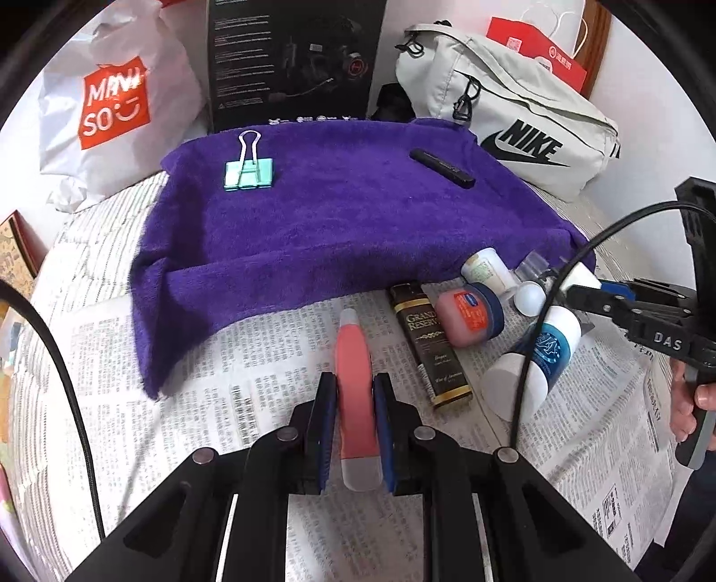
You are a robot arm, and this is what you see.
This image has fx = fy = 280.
Tell me the distance from the camera to the spot at pixel column 372, row 485. Give it in mm. Roughly is fine. Digits only.
96
Tell me the distance from the camera to the spot at pixel column 233, row 382. Give it in mm. Roughly is fine. Digits only.
126
Tell me the distance from the camera to the spot at pixel column 346, row 540. Give it in mm. Roughly is fine. Digits only.
88
Tell me the distance from the camera to the spot at pixel column 470, row 298. Give it in mm. Roughly is fine. Digits only.
146
Tell me the distance from the camera to the spot at pixel column 443, row 303. Give it in mm. Roughly is fine. Digits only.
148
Tell me the distance from the camera to the spot at pixel column 571, row 285. Give it in mm. Roughly is fine. Digits only.
161
Distance from the spot at pixel column 346, row 540 to the spot at pixel column 372, row 485 (mm)? Roughly is fine. Digits only.
30
